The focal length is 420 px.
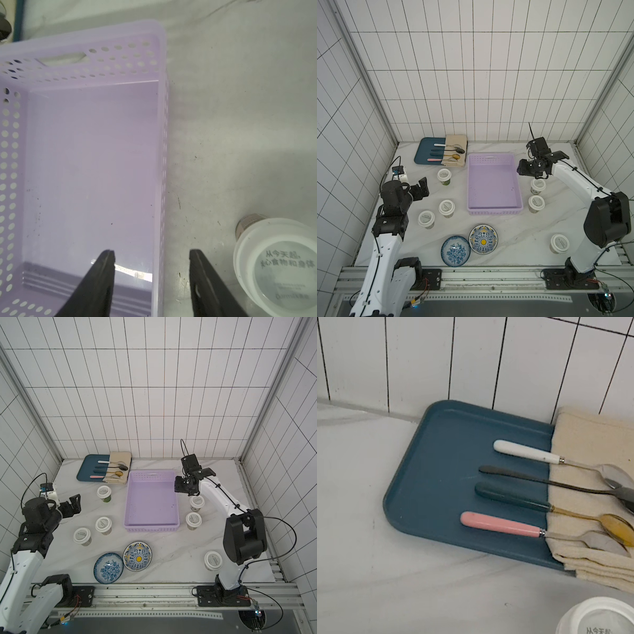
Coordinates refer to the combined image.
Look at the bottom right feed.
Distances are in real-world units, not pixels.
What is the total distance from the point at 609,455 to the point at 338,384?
356mm

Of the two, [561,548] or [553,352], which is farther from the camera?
[553,352]

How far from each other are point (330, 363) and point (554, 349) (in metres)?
0.277

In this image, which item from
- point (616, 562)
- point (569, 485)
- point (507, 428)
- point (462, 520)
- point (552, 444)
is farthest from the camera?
point (507, 428)

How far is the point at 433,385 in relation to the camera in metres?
0.562

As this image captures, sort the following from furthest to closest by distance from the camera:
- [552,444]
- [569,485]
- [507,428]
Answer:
[507,428], [552,444], [569,485]

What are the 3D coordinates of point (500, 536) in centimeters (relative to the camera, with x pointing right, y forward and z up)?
(2.7, 42.4, -6.0)

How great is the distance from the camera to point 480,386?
0.555m

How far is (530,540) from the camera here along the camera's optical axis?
425 mm

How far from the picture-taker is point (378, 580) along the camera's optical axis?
372 mm

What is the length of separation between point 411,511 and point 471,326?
0.218m

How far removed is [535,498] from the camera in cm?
45.5

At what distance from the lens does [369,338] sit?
542mm

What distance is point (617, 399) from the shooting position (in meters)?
0.533

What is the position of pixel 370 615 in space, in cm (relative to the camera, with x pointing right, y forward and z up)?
(-8.8, 34.6, -11.2)

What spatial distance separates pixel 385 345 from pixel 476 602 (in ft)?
1.063

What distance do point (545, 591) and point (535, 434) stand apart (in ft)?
0.752

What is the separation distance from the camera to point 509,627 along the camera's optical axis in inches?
13.90

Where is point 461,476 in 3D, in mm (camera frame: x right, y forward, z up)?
(-13, 486, -5)

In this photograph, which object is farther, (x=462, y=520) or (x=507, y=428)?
(x=507, y=428)

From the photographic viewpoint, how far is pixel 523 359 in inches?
20.83

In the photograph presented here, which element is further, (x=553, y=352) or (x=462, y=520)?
(x=553, y=352)

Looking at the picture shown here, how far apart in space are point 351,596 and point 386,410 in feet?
0.946
